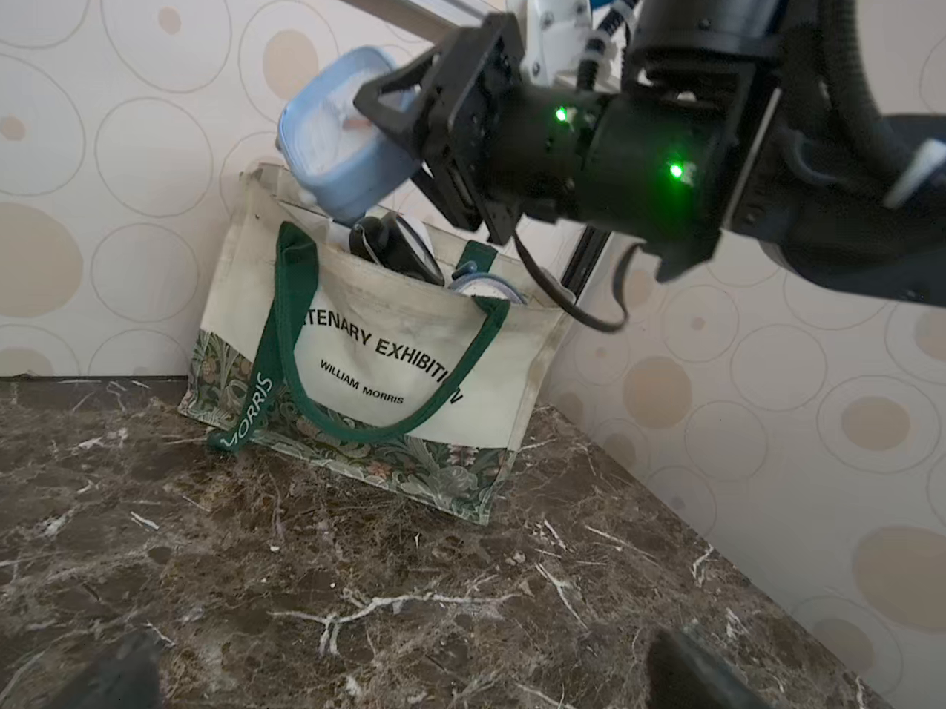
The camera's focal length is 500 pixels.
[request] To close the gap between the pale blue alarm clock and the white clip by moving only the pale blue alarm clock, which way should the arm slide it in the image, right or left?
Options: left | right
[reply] right
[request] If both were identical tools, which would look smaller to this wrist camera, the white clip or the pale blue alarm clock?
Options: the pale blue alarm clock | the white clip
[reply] the pale blue alarm clock
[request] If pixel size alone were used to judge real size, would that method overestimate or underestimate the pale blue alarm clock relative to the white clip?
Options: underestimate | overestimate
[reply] underestimate
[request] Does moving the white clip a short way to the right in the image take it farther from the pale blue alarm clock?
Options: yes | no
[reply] yes
